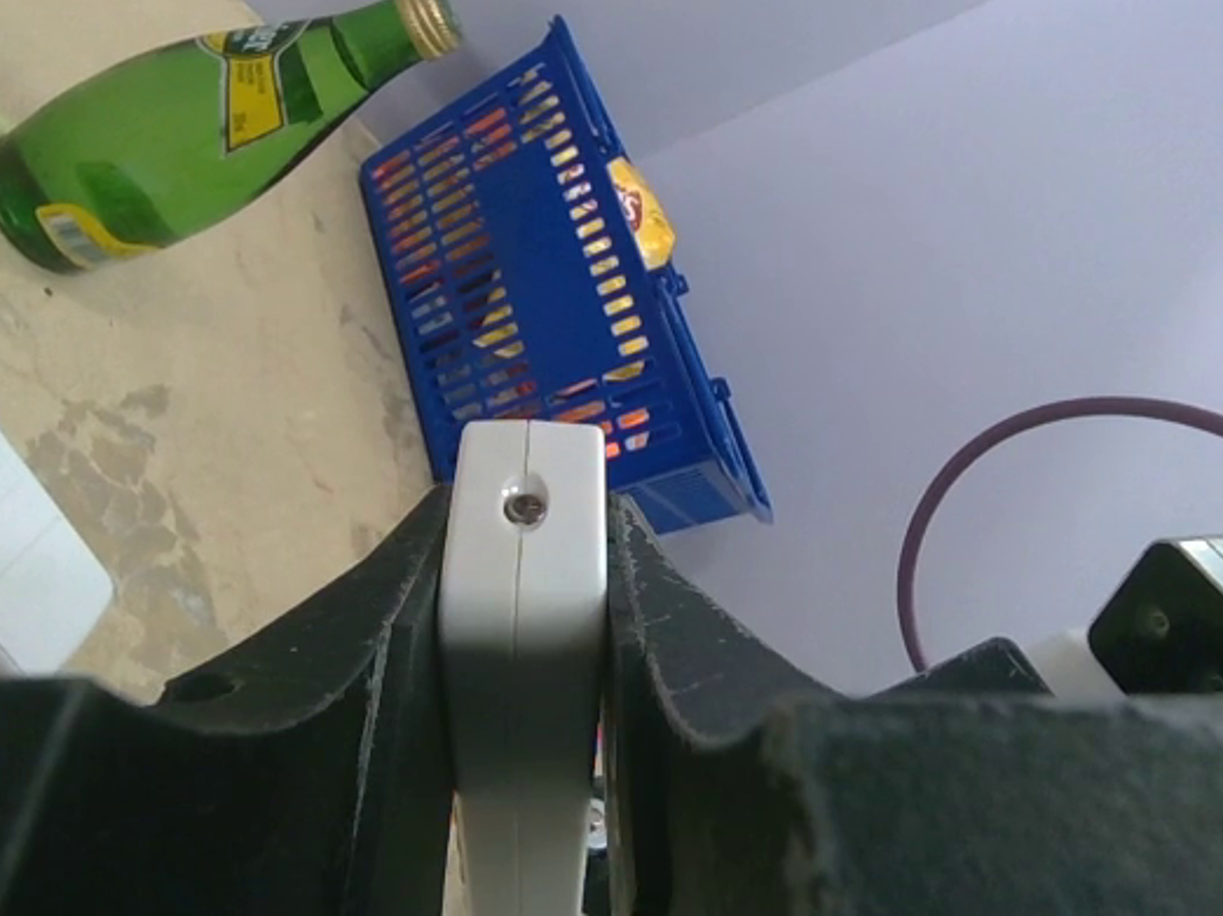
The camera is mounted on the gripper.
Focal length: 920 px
To pick up the green bottle at pixel (155, 148), how wide is it across?
2 inches.
What does the green bottle at pixel (155, 148) measure lengthwise?
7 inches.
Estimate the distance that separates the green bottle at pixel (155, 148) and the blue basket at pixel (530, 308).
14 inches.
closer to camera: the green bottle at pixel (155, 148) or the blue basket at pixel (530, 308)?
The green bottle.
